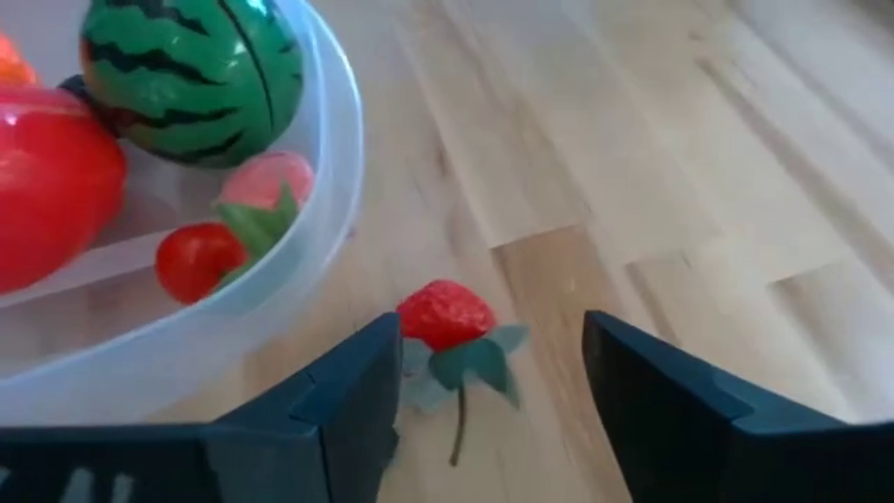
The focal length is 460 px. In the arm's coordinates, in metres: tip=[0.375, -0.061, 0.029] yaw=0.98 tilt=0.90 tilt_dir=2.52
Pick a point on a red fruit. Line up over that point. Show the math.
Red fruit: at (444, 313)
Going straight down, the gripper lands at: (487, 361)
Gap right in the picture ≈ -0.013 m
Gap up in the picture ≈ 0.010 m
Picture right, in the arm's axes = (cos(yaw), sin(yaw)) = (cos(0.98), sin(0.98)) = (0.557, 0.830)
Picture up, in the arm's axes = (-sin(yaw), cos(yaw)) = (-0.830, 0.557)
Move = gap right · picture right + gap up · picture up = -0.013 · (0.557, 0.830) + 0.010 · (-0.830, 0.557) = (-0.016, -0.005) m
New position = tip + move = (0.375, -0.061) + (-0.016, -0.005) = (0.359, -0.066) m
Distance to move = √((-0.016)² + (-0.005)²) = 0.017 m
Lined up before moving (within 0.02 m)? 0.017 < 0.02, so yes
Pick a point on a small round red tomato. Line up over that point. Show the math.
Small round red tomato: at (200, 253)
Going straight down, the gripper lands at: (487, 361)
Gap right in the picture ≈ -0.082 m
Gap up in the picture ≈ 0.025 m
Picture right, in the arm's axes = (cos(yaw), sin(yaw)) = (cos(0.98), sin(0.98)) = (0.557, 0.830)
Picture up, in the arm's axes = (-sin(yaw), cos(yaw)) = (-0.830, 0.557)
Move = gap right · picture right + gap up · picture up = -0.082 · (0.557, 0.830) + 0.025 · (-0.830, 0.557) = (-0.066, -0.054) m
New position = tip + move = (0.375, -0.061) + (-0.066, -0.054) = (0.309, -0.115) m
Distance to move = √((-0.066)² + (-0.054)²) = 0.085 m
Lined up before moving (within 0.02 m)? 0.085 ≥ 0.02, so no
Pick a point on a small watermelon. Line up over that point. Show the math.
Small watermelon: at (190, 62)
Going straight down, the gripper lands at: (487, 361)
Gap right in the picture ≈ -0.081 m
Gap up in the picture ≈ 0.064 m
Picture right, in the arm's axes = (cos(yaw), sin(yaw)) = (cos(0.98), sin(0.98)) = (0.557, 0.830)
Picture up, in the arm's axes = (-sin(yaw), cos(yaw)) = (-0.830, 0.557)
Move = gap right · picture right + gap up · picture up = -0.081 · (0.557, 0.830) + 0.064 · (-0.830, 0.557) = (-0.098, -0.032) m
New position = tip + move = (0.375, -0.061) + (-0.098, -0.032) = (0.277, -0.093) m
Distance to move = √((-0.098)² + (-0.032)²) = 0.103 m
Lined up before moving (within 0.02 m)? 0.103 ≥ 0.02, so no
